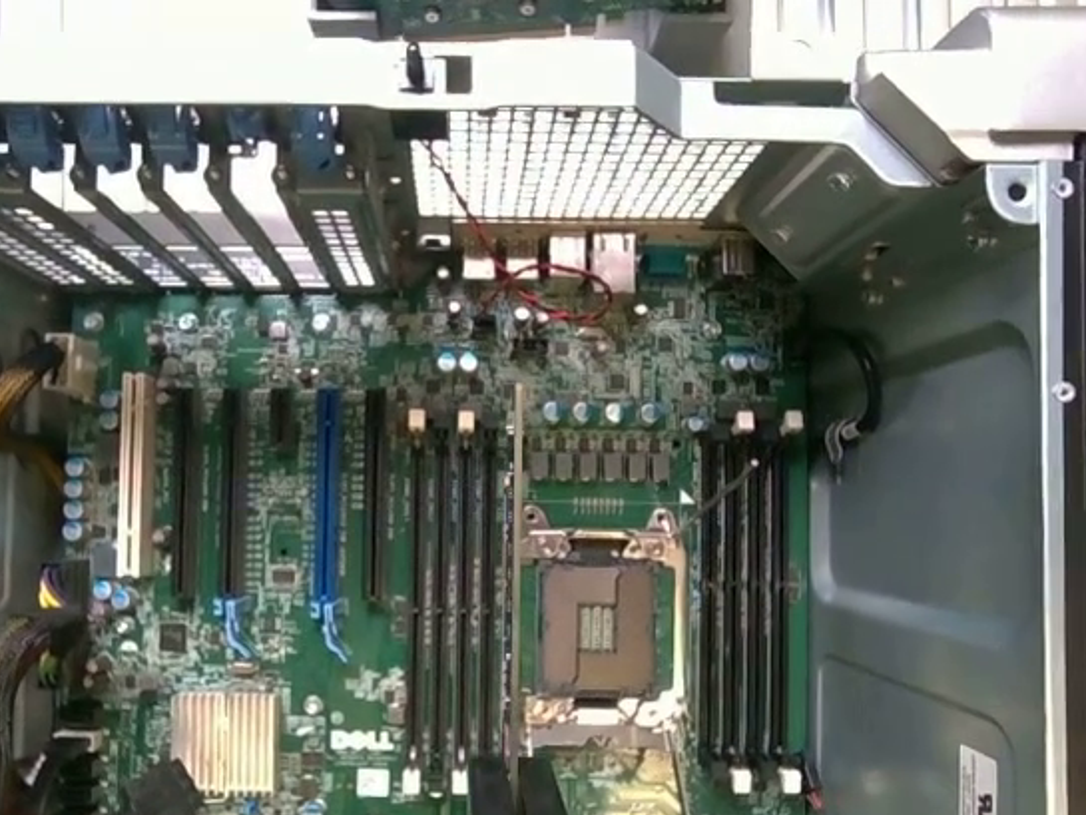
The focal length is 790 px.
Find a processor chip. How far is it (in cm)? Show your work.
Location: (598, 608)
Edges: (597, 566), (597, 696)
Apparent size = 696 − 566 = 130 px
True size ≈ 5.5 cm
Distance from the camera = focal length × true size / apparent size = 790 × 5.5 / 130 = 33.4 cm
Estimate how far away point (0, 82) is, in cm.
19.3
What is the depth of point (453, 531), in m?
0.34
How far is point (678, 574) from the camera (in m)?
0.34
